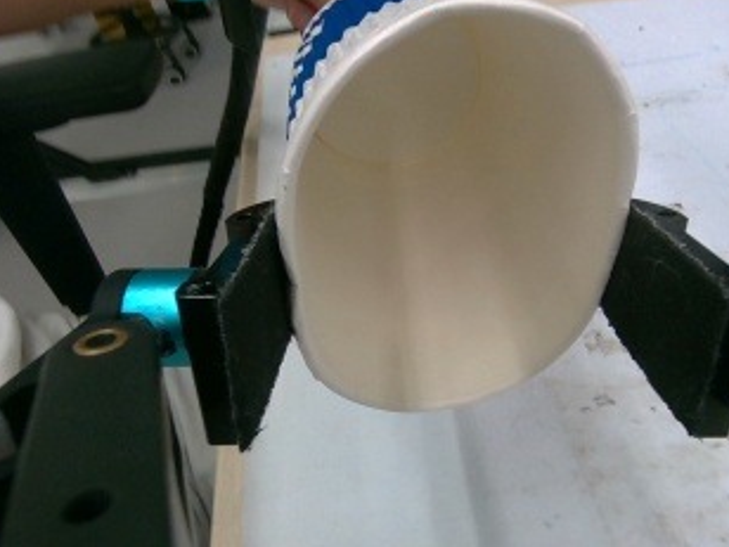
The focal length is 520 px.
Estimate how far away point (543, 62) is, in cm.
9.6
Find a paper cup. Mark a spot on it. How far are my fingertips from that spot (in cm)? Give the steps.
Where the fingertips would meet: at (450, 291), depth ≈ 11.2 cm
Paper cup: at (455, 181), depth ≈ 15.5 cm
Ahead = object depth − fingertip depth = 15.5 − 11.2 = 4.3 cm
Right of the fingertips ≈ 0.5 cm
Down from the fingertips ≈ -3.1 cm
Distance = √(ahead² + right² + down²) = √(4.3² + 0.5² + (-3.1)²) = 5.3 cm
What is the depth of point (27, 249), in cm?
47.0
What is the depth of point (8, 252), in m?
1.188
